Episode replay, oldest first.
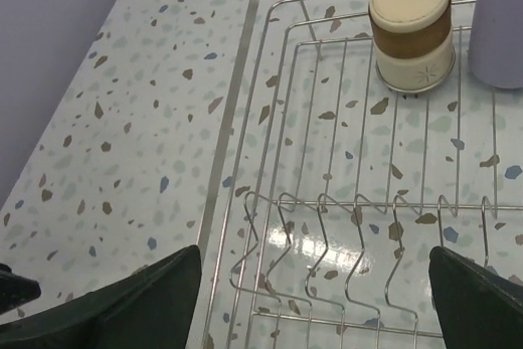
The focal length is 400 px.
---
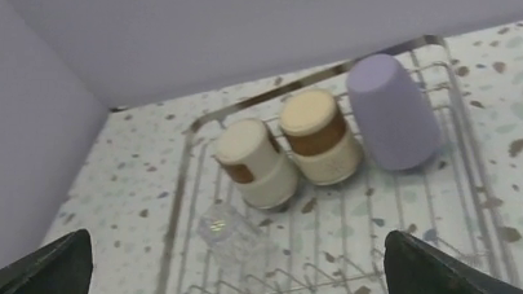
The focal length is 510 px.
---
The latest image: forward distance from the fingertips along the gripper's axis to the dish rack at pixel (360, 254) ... 201 mm
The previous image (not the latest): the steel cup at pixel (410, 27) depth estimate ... 317 mm
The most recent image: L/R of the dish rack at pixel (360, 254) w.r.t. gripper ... right
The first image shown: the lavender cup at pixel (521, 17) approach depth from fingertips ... 213 mm
